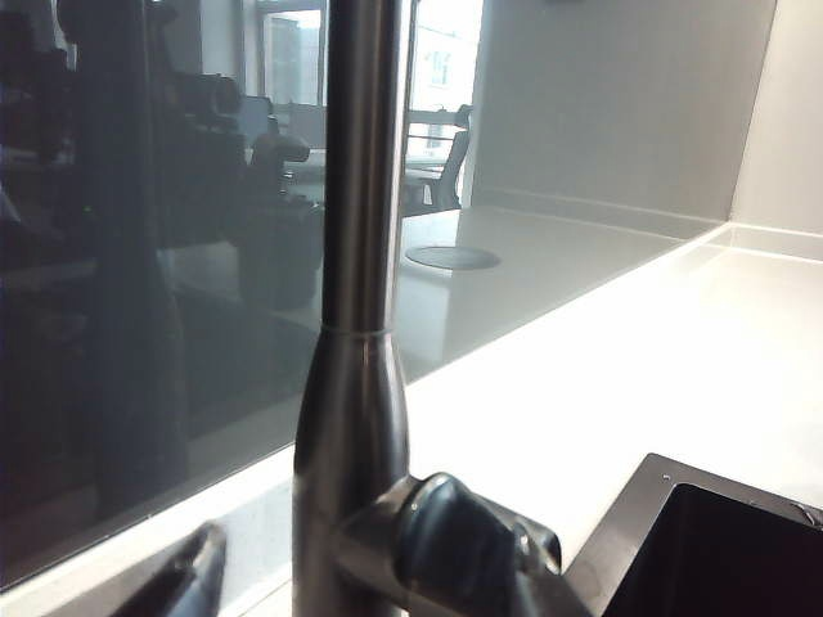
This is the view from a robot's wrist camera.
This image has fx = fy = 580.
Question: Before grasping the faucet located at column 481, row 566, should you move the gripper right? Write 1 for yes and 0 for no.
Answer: 1

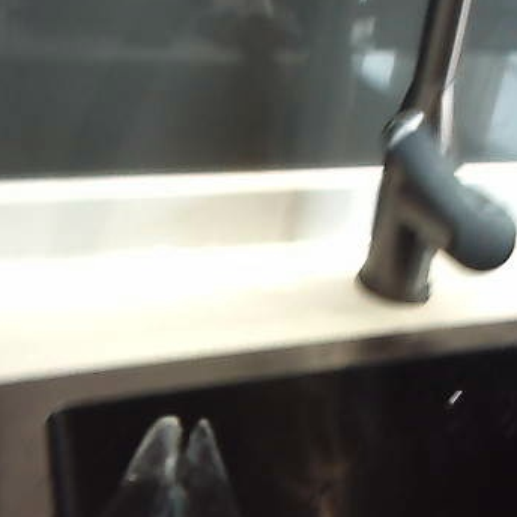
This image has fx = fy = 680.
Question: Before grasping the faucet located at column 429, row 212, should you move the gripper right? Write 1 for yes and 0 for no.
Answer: 1

